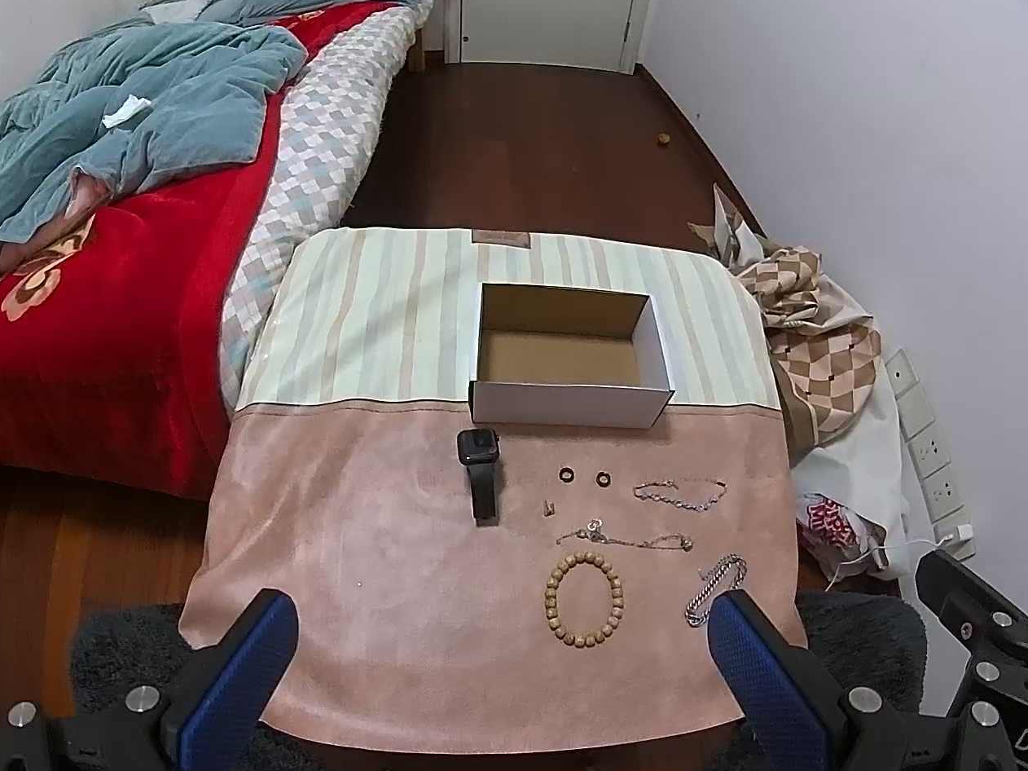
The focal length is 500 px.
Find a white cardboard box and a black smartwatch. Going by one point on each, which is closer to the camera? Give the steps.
White cardboard box: at (561, 354), depth ≈ 52.7 cm
Black smartwatch: at (480, 447), depth ≈ 42.1 cm
Comparison: 42.1 < 52.7
Closer: black smartwatch
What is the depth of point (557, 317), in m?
0.52
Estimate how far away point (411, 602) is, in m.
0.40
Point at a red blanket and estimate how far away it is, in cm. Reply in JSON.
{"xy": [81, 366], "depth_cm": 46.7}
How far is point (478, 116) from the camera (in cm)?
161.3
